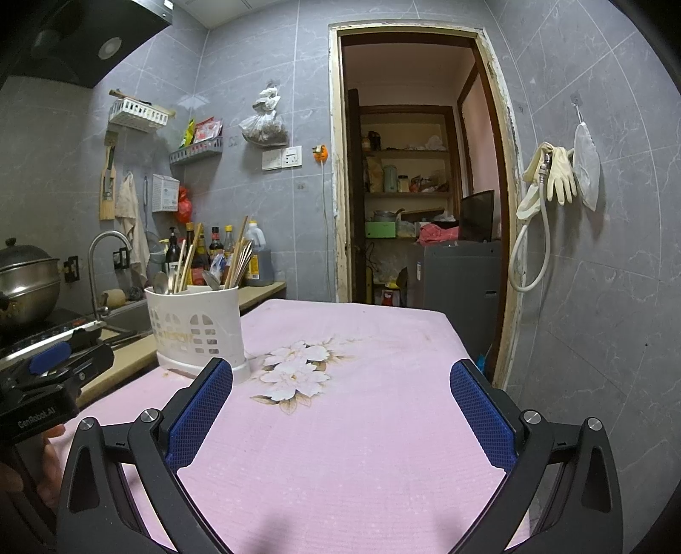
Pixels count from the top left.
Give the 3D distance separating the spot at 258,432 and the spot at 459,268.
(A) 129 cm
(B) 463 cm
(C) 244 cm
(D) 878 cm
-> (A)
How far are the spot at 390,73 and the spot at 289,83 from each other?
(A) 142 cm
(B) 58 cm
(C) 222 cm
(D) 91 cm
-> (A)
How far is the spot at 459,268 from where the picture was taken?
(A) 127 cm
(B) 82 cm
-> (A)
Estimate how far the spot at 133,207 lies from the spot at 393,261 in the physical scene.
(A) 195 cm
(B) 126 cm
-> (A)
